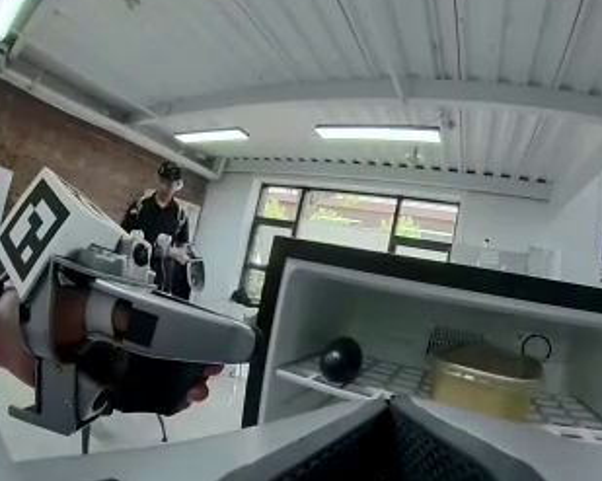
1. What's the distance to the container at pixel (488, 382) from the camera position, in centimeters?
Roughly 20.6 centimeters.
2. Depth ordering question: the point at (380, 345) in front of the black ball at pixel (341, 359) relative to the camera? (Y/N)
N.
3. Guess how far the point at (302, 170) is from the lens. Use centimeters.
Roughly 477.3 centimeters.
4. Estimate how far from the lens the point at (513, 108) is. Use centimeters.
Roughly 175.1 centimeters.
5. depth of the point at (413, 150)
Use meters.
Roughly 3.324 meters.
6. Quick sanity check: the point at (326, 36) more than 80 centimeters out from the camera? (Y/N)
Y.
